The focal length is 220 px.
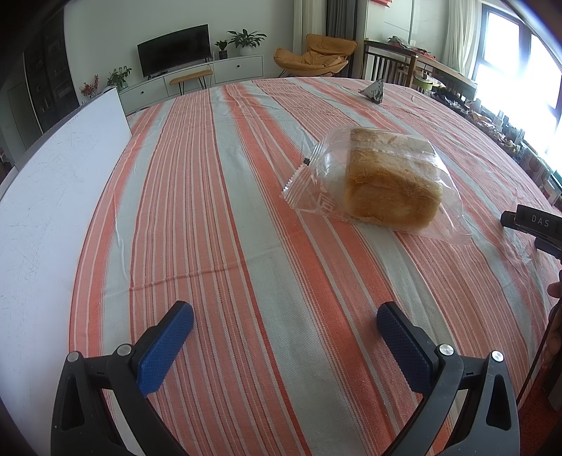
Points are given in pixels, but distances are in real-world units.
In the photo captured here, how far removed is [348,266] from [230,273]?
7.1 centimetres

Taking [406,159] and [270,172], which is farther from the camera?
[270,172]

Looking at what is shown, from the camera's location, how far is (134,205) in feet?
0.53

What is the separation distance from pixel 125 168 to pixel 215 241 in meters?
0.19

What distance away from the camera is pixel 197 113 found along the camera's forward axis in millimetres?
286

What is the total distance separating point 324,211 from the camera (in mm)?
146

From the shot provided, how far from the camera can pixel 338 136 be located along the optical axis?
5.67 inches

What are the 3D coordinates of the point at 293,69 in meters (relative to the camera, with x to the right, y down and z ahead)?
(0.083, -1.486, 1.441)

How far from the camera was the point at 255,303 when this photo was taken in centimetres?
11.4

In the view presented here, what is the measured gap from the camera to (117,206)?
16.3 cm

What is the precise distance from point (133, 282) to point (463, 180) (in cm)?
34.8

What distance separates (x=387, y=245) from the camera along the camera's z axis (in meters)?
0.14

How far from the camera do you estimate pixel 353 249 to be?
0.13m

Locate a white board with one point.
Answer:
(46, 196)

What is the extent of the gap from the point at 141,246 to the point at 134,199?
0.212 ft

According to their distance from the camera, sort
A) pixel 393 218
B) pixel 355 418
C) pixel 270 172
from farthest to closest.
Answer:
pixel 270 172
pixel 393 218
pixel 355 418

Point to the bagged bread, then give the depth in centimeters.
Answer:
(390, 182), 11.5 centimeters

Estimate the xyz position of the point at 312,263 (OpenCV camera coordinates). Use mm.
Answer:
(17, 14, 129)

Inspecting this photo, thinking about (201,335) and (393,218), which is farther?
(393,218)
